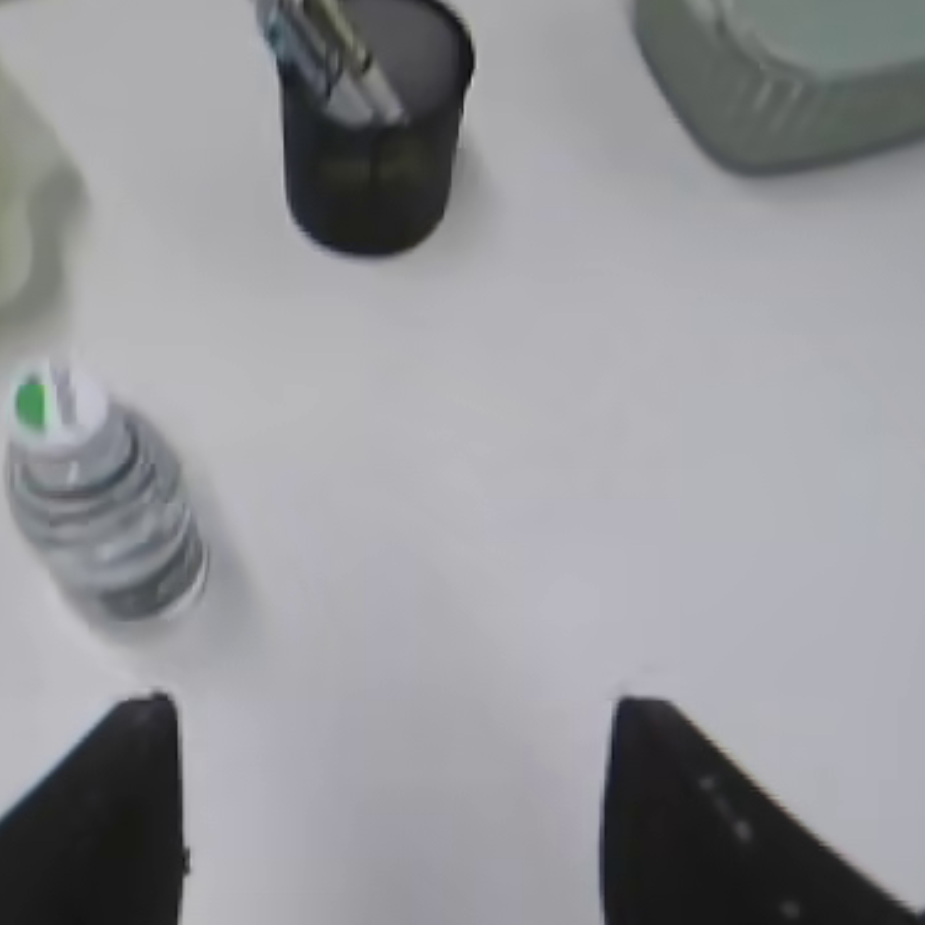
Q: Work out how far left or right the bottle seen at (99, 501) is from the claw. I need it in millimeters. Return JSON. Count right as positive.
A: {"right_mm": -85}
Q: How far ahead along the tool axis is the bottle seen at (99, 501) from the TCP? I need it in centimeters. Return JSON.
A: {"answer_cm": 24.0}
